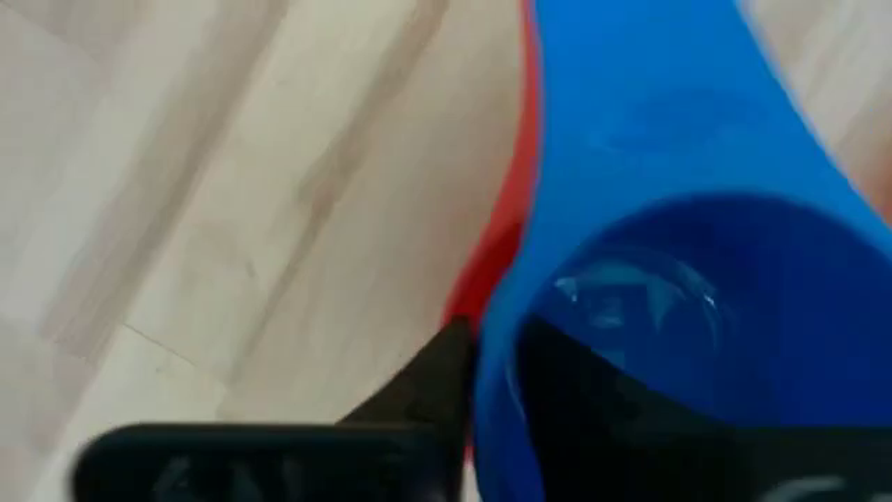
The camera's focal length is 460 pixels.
The separation between the fingertips and the bowl seen at (625, 300) measures 2.3 in.
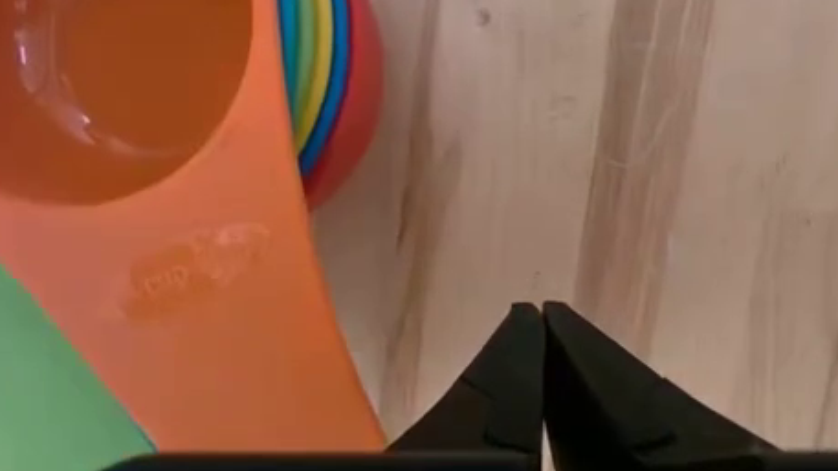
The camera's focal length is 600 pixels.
The separation between the fingertips and the orange handle seen at (244, 317) measures 2.0 in.
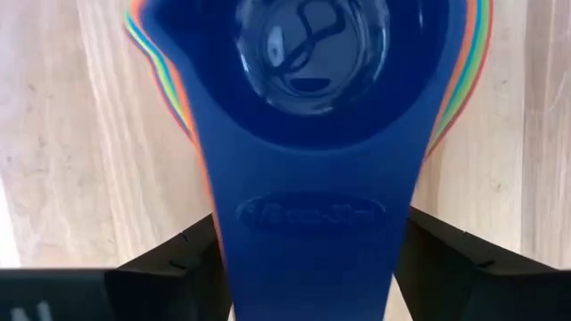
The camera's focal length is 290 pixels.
The separation between the fingertips and the stacked handles seen at (312, 223) measures 1.8 in.
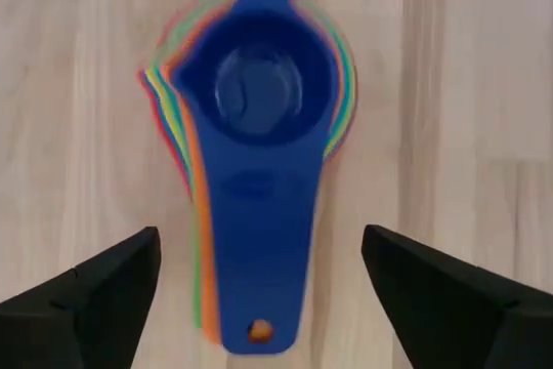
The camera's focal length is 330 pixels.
The separation between the fingertips and the measuring cups measures 2.0 in.
